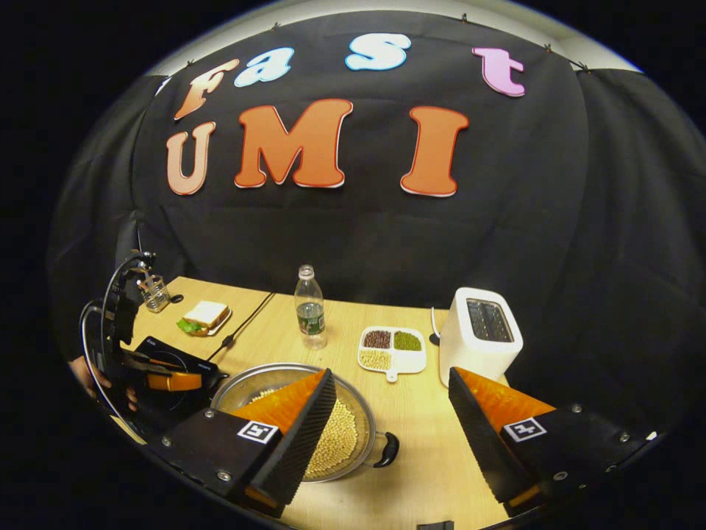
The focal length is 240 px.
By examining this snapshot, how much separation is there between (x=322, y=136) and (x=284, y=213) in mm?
299

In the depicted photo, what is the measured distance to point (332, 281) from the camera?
852mm

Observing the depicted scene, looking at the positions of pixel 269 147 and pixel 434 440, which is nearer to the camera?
pixel 434 440

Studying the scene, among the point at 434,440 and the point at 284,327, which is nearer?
the point at 434,440

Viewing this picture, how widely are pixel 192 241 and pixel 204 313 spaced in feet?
1.437

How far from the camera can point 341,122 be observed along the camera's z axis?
574 mm

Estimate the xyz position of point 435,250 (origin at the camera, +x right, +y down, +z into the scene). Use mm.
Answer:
(259, -56, 733)

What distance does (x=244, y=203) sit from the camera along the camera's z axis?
2.450 ft

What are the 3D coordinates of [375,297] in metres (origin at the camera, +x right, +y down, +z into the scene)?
(0.080, 0.127, 0.854)

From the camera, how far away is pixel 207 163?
66.8 cm

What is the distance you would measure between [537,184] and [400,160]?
0.432 meters

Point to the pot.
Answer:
(264, 375)

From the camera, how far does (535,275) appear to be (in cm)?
69.7

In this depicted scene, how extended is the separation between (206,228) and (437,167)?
845 mm

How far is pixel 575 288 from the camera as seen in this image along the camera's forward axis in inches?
22.60

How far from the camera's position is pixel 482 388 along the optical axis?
0.326ft

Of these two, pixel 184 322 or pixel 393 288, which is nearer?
pixel 184 322

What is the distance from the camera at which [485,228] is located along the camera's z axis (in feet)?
2.186
